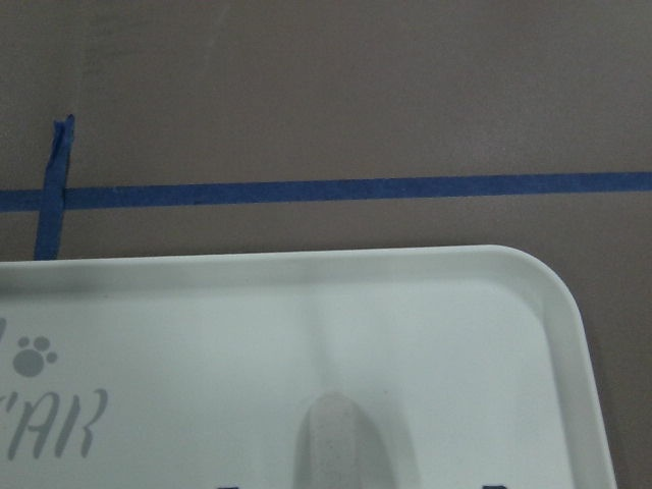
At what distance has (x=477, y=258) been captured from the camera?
0.197m

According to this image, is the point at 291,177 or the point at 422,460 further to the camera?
the point at 291,177

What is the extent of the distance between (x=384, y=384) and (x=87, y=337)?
0.119m

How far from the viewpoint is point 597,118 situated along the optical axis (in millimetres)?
234

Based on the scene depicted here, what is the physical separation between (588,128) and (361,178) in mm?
116

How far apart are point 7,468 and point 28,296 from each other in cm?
6.4

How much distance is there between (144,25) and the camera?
237mm

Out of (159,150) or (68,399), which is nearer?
(68,399)

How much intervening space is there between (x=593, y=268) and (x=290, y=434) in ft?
0.486

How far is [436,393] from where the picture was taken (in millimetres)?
188

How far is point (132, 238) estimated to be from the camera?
0.666ft

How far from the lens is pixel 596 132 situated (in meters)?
0.231

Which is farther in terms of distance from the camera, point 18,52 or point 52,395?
point 18,52

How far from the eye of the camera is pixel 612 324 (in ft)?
0.661

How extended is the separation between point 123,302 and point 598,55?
261mm

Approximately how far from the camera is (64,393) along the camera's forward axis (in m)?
0.181

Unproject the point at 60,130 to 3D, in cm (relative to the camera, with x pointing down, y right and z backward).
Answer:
(-5.3, -12.2, -21.7)

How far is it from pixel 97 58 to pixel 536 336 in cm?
23.9

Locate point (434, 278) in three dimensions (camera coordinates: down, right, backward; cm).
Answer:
(1.3, 4.6, -20.2)

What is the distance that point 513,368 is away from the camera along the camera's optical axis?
19.3 centimetres

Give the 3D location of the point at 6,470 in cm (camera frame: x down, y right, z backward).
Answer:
(8.1, -11.7, -17.1)
